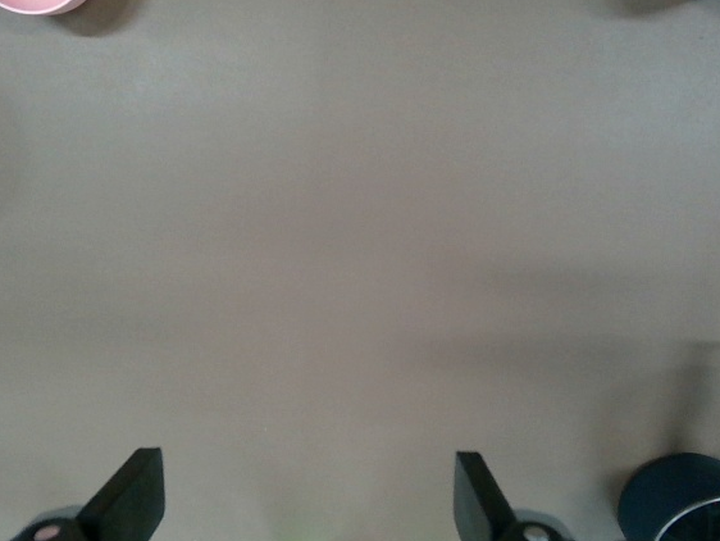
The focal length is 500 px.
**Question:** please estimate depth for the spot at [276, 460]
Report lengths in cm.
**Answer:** 62.6 centimeters

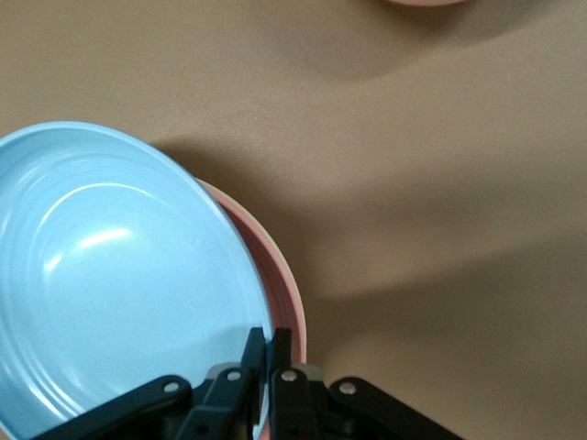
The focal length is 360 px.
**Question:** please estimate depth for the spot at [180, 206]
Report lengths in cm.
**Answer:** 15.2 centimeters

